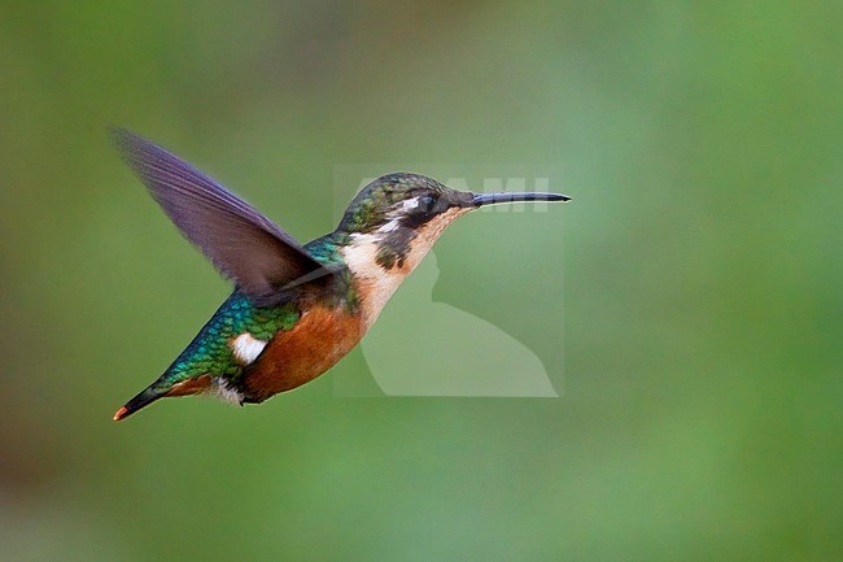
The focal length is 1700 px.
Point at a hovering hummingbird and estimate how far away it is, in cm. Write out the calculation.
Pixel: (292, 277)
Edge pixels: (117, 413), (568, 199)
Apparent size = sqrt((568 - 117)^2 + (413 - 199)^2) = 499 px
True size: about 7.5 cm
Depth = focal length * true size / apparent size = 1700 * 7.5 / 499 = 25.6 cm
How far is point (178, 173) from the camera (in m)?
0.243
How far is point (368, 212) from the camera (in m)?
0.259
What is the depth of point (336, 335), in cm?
25.6
